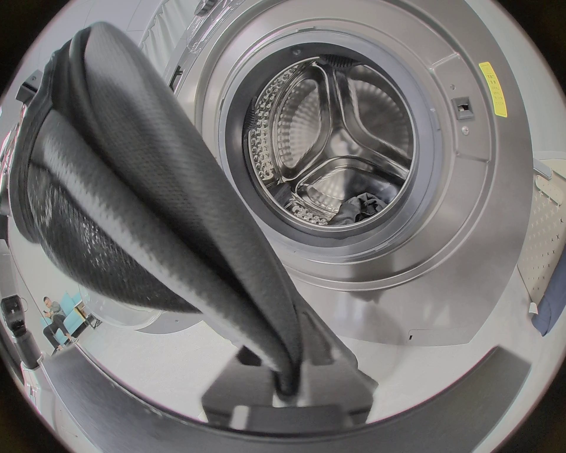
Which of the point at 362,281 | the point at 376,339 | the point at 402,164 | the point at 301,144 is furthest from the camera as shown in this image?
the point at 301,144

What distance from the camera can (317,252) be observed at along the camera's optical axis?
255 millimetres

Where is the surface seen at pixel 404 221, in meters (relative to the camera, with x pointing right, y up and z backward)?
(0.142, 0.006, -0.151)

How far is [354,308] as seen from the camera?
0.271 m

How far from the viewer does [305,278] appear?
0.998 ft

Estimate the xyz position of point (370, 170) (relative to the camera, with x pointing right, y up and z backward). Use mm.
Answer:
(251, 164, -393)

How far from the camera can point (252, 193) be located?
0.306 metres

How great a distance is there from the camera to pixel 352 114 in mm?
325

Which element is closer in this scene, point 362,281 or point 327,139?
point 362,281

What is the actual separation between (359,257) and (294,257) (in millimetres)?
126

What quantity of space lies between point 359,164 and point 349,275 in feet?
1.055

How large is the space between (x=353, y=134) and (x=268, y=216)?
0.318 meters

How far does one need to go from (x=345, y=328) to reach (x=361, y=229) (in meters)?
0.263

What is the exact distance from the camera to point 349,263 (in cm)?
23.0

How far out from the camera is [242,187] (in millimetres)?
288

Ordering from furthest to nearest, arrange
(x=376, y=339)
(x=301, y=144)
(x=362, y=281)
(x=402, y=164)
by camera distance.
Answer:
1. (x=301, y=144)
2. (x=402, y=164)
3. (x=376, y=339)
4. (x=362, y=281)

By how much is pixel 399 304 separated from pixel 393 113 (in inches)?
17.55

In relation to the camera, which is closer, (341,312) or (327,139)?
(341,312)

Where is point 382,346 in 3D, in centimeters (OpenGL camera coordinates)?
(25.1, -30.4, -28.3)

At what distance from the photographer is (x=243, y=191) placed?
289mm

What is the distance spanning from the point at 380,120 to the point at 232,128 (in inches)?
14.53

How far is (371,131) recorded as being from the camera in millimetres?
330
